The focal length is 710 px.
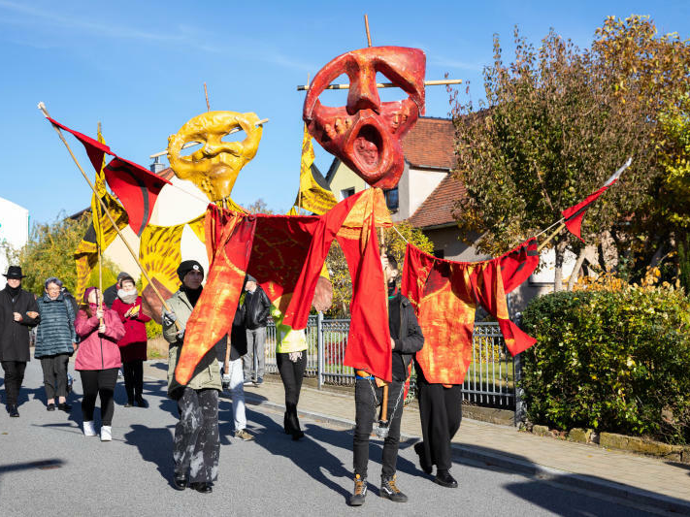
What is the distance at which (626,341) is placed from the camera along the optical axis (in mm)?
7900

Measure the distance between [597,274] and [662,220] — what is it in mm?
2483

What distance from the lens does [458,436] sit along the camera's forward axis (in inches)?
334

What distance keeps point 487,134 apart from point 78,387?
35.3 ft

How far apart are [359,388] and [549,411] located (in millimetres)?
3479

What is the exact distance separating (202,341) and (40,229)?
40.4m

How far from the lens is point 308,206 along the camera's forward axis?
9.37 m

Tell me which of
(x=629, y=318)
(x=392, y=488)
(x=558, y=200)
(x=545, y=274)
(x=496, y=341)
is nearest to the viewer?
(x=392, y=488)

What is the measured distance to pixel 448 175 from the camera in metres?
29.3

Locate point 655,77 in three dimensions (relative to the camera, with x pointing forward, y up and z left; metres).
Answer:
(19.89, 5.06, -8.66)

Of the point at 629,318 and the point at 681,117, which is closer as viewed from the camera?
the point at 629,318

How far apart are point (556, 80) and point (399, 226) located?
28.0 feet

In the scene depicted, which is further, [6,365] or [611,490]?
[6,365]

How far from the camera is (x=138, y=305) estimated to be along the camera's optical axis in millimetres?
10274

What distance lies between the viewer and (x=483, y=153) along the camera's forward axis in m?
16.7

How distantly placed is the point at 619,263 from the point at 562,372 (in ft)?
45.9

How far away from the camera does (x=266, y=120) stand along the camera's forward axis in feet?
25.8

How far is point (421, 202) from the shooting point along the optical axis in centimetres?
2886

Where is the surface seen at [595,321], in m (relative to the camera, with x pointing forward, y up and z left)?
(8.08, -0.72, -2.84)

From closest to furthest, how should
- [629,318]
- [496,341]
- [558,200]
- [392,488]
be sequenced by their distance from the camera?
[392,488], [629,318], [496,341], [558,200]

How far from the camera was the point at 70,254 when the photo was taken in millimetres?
35143

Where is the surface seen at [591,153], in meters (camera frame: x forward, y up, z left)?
(15.92, 2.34, -5.51)

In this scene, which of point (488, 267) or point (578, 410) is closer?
point (488, 267)
